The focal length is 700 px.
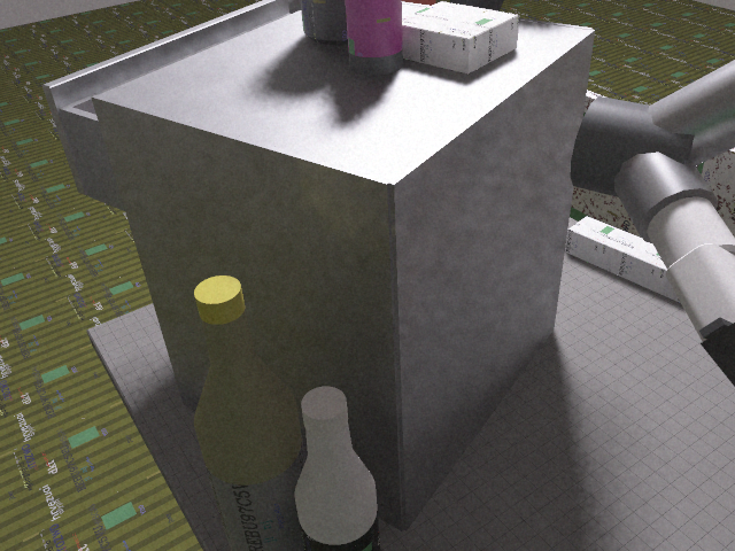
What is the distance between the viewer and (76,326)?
1.935 metres

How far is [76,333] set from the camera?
191.1 cm

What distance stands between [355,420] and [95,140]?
0.336 meters

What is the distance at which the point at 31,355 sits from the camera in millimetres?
1848

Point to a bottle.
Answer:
(334, 481)

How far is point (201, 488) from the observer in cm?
69.3

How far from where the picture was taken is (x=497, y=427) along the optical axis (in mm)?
735

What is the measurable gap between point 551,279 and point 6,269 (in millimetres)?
1932

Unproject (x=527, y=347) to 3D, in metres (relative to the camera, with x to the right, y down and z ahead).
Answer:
(0.179, 0.080, 0.784)

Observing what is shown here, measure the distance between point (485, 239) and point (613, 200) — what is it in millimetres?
709

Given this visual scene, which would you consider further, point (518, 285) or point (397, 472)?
point (518, 285)

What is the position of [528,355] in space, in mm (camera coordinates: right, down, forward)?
(183, 91, 798)

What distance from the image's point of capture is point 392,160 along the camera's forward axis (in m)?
0.455

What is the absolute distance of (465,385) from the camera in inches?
25.67

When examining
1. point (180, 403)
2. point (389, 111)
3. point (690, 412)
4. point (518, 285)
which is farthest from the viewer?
point (180, 403)

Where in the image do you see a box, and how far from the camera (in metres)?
[619,254], 0.916 metres

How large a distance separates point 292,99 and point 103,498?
47.56 inches

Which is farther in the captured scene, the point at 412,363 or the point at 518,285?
the point at 518,285

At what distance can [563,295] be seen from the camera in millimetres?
906
